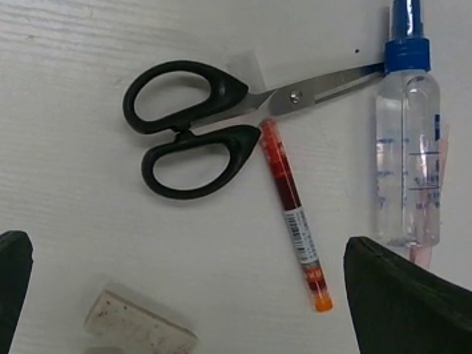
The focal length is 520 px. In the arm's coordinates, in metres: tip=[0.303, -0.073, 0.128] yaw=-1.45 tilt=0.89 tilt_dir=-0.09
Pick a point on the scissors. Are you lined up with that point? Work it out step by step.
Scissors: at (230, 100)
Going straight down, the gripper lands at: (135, 214)
Error right in the image ≈ 0.042 m
Error up in the image ≈ 0.055 m
Image right, in the arm's axes = (cos(yaw), sin(yaw)) = (cos(-1.45), sin(-1.45)) = (0.121, -0.993)
Image up, in the arm's axes = (-sin(yaw), cos(yaw)) = (0.993, 0.121)
Move = error right × image right + error up × image up = 0.042 × (0.121, -0.993) + 0.055 × (0.993, 0.121) = (0.060, -0.035) m
New position = tip + move = (0.303, -0.073) + (0.060, -0.035) = (0.363, -0.108) m
Length of the move = √(0.060² + (-0.035)²) = 0.069 m
Lined up (within 0.02 m)? 0.069 ≥ 0.02, so no
